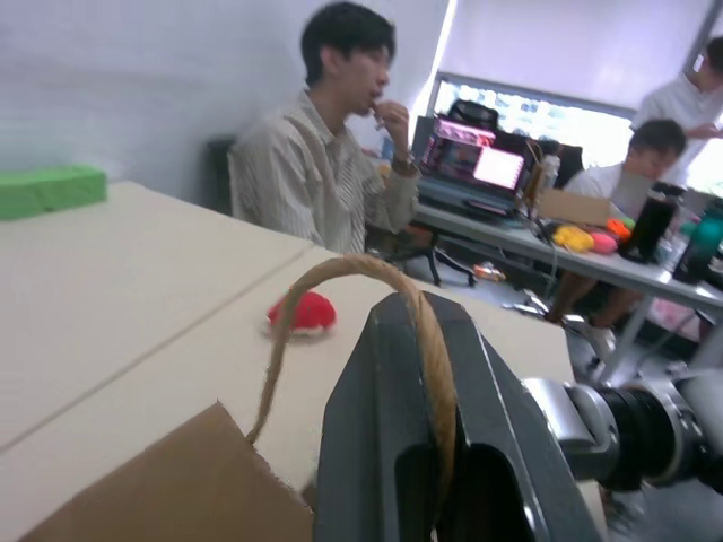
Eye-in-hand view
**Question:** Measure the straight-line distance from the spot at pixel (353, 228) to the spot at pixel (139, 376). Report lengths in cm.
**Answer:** 85.0 cm

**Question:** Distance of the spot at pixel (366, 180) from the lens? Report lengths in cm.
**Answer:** 115.7 cm

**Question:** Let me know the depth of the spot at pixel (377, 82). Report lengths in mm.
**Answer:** 1009 mm

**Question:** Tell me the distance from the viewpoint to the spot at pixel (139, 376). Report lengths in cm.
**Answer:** 37.2 cm

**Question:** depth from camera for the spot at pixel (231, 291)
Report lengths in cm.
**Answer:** 54.2 cm

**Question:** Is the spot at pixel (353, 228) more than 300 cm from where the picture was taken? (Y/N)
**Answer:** N

